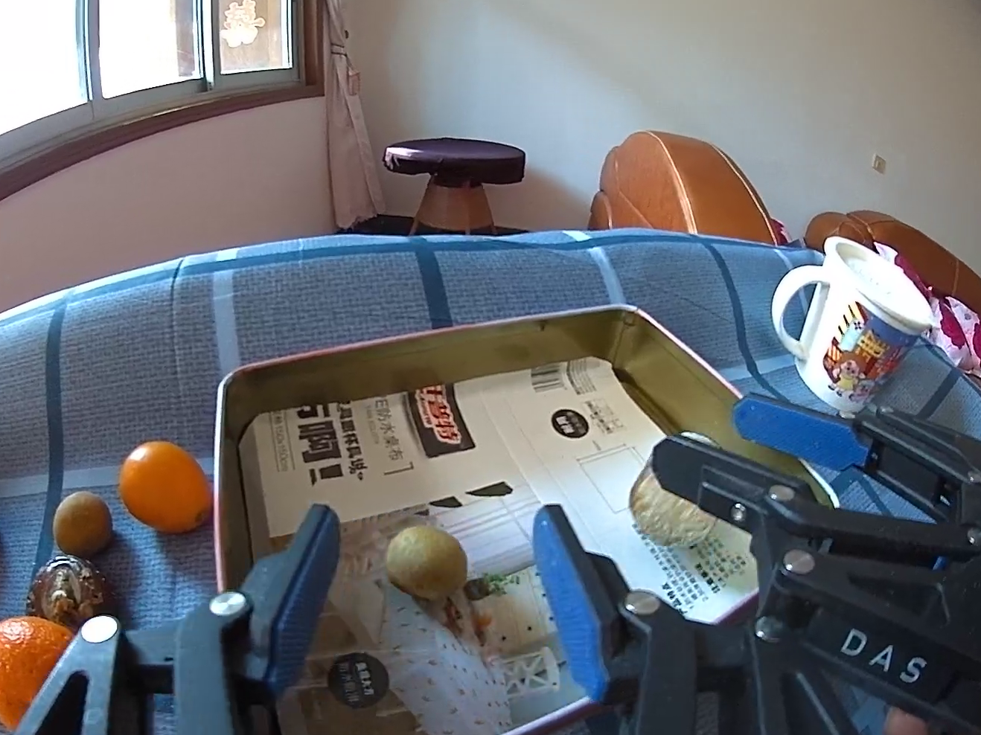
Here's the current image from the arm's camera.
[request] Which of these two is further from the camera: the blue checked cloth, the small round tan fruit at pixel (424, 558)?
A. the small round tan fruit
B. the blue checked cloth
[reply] B
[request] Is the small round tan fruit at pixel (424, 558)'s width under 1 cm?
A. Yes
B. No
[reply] B
